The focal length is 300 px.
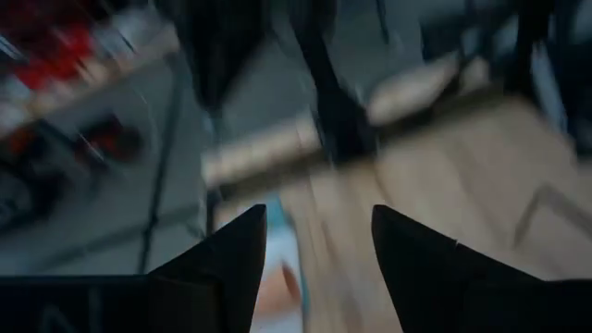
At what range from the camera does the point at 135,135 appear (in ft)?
9.835

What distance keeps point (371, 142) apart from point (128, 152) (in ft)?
9.254

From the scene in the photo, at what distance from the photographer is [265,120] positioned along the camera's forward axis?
8.051ft

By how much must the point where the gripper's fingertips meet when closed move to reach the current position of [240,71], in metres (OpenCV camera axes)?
(-0.056, -0.097, 0.128)

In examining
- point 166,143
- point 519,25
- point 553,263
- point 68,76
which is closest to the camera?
point 553,263

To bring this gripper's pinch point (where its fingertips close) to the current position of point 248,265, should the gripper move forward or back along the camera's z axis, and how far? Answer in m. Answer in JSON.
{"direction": "back", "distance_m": 0.031}

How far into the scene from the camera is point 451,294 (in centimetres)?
6.2

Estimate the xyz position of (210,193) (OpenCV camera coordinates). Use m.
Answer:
(-0.224, 0.062, 0.766)

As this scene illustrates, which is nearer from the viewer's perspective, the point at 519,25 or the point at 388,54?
the point at 519,25

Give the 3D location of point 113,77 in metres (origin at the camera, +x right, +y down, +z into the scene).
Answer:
(-1.236, -0.617, 1.986)

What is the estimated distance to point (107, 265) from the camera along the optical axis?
204.1 cm

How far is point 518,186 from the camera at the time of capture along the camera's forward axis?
52.5 centimetres

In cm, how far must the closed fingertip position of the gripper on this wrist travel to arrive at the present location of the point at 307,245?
50.5

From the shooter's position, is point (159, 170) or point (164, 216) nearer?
point (164, 216)

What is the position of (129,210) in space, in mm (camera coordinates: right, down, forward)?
(-1328, 324, 2352)

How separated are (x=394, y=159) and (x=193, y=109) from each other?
2721mm

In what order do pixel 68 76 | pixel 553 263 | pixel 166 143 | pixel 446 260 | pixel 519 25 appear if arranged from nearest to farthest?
pixel 446 260, pixel 553 263, pixel 519 25, pixel 68 76, pixel 166 143

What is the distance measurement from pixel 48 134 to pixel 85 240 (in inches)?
39.98

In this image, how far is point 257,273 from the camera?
0.296ft

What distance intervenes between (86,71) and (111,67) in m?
0.279

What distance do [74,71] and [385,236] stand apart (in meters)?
2.756

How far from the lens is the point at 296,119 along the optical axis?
7.615 feet

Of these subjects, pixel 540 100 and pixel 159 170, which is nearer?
pixel 540 100

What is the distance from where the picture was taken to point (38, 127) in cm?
245.9

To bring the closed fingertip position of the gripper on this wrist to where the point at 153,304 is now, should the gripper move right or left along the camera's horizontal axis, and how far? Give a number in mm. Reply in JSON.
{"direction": "left", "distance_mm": 28}

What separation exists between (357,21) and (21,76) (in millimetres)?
2820

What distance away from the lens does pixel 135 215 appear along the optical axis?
228.8 centimetres
